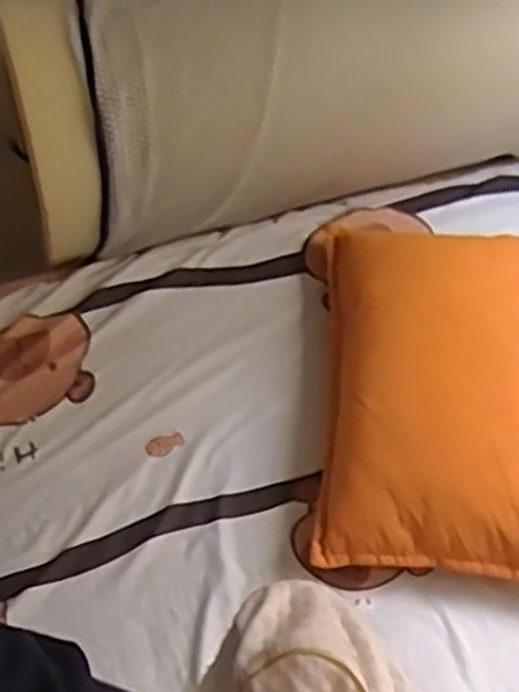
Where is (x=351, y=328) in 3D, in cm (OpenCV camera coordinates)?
(13.0, -2.3, 121.0)

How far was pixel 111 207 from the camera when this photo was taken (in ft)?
3.717

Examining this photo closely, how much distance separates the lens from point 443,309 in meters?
1.195

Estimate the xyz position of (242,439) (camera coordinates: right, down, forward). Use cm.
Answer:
(-2.4, 12.8, 114.8)

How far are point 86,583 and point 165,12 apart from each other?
0.691 meters

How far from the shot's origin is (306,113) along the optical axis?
1157 mm

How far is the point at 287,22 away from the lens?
1.037 metres

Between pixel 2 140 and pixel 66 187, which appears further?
pixel 2 140

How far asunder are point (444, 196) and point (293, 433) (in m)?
0.502

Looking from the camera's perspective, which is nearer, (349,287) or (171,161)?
(171,161)

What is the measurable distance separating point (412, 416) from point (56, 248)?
54.1cm

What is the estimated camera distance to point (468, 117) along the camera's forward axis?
4.093 ft

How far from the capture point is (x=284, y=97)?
1.122 meters

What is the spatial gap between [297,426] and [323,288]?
24.9 cm

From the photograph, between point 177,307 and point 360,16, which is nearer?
point 360,16

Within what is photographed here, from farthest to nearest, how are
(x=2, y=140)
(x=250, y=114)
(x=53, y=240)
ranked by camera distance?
(x=2, y=140)
(x=53, y=240)
(x=250, y=114)

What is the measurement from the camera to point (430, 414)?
108.3 cm

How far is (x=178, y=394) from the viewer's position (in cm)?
118.0

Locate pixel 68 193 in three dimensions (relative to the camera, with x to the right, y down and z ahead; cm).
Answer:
(-25.0, -19.8, 111.6)

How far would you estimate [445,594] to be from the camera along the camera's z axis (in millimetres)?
1055

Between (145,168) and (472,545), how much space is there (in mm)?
622

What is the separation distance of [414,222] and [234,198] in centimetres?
30.8

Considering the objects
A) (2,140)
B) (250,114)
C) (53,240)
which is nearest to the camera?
(250,114)
